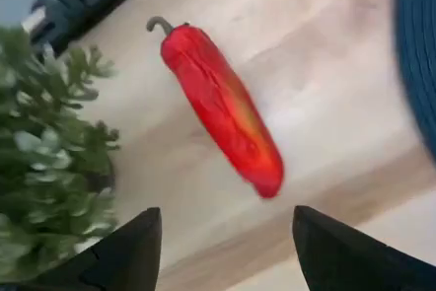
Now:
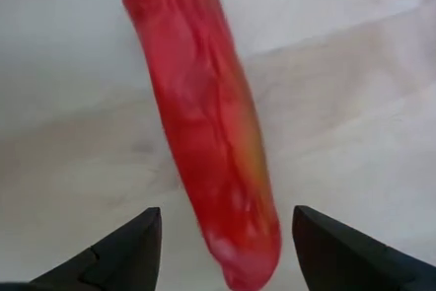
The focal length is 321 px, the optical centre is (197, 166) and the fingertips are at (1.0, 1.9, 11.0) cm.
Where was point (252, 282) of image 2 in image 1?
[270, 190]
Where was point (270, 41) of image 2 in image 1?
[249, 53]
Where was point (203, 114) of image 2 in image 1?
[216, 107]
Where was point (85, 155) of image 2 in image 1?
[165, 147]
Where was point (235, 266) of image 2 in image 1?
[258, 184]
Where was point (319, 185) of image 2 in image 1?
[301, 126]
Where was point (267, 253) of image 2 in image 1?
[274, 172]
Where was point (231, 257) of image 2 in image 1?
[254, 179]
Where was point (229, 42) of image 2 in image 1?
[224, 63]
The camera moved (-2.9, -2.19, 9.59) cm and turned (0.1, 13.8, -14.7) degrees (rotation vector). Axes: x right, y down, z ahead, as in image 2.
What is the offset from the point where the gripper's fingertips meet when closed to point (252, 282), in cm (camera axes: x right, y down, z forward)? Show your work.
Same point in image 1: (270, 190)
Lens distortion: small
With the camera's turn undone = (270, 190) rotated by (-0.1, -13.8, 14.7) degrees = (184, 198)
Disparity in y = 198 − 282 = -84 px
Pixels from centre = 198 − 166 = 32 px
Depth = (focal length × move down − pixels from centre × move ahead) ÷ disparity = (321 × (-2.19) − 32 × 9.59) ÷ (-84) = (-702.99 − 306.88) ÷ (-84) = -1009.87 ÷ (-84) = 12.0 cm
Right of the camera = (x − centre x) × depth ÷ focal length = (252 − 197) × 12.0 ÷ 321 = 2.1 cm
Down from the camera = (y − centre y) × depth ÷ focal length = (282 − 166) × 12.0 ÷ 321 = 4.3 cm
From the fingertips = (right, down, depth) − fingertips = (2.1, 4.3, 12.0) − (1.0, 1.9, 11.0) = (1.1, 2.4, 1.0) cm
Between the fingers? no
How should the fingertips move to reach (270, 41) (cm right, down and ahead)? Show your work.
Same point in image 1: (249, 53)
Lens distortion: small
With the camera's turn undone = (249, 53) rotated by (-0.1, -13.8, 14.7) degrees = (198, 63)
Disparity in x = 198 − 270 = -72 px
Pixels from centre = 198 − 197 = 1 px
Depth = (focal length × move right − pixels from centre × move ahead) ÷ disparity = (321 × (-2.9) − 1 × 9.59) ÷ (-72) = (-930.9 − 9.59) ÷ (-72) = -940.49 ÷ (-72) = 13.1 cm
Right of the camera = (x − centre x) × depth ÷ focal length = (270 − 197) × 13.1 ÷ 321 = 3.0 cm
Down from the camera = (y − centre y) × depth ÷ focal length = (41 − 166) × 13.1 ÷ 321 = -5.1 cm
From the fingertips = (right, down, depth) − fingertips = (3.0, -5.1, 13.1) − (1.0, 1.9, 11.0) = (2.0, -7.0, 2.1) cm
Between the fingers? no
